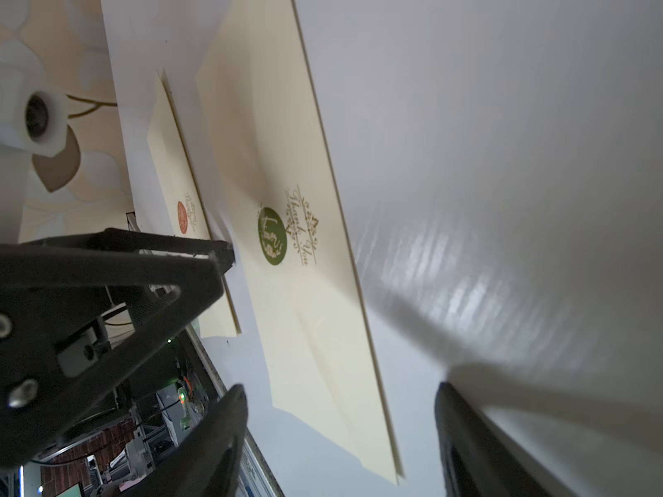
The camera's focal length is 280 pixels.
viewer distance to the spot at [434, 291]:
9.0 centimeters
farther target (the spot at [527, 64], the spot at [318, 334]):
the spot at [318, 334]
less depth (the spot at [249, 161] vs the spot at [341, 210]):
the spot at [341, 210]
the spot at [348, 383] z-depth:
13.5 centimeters
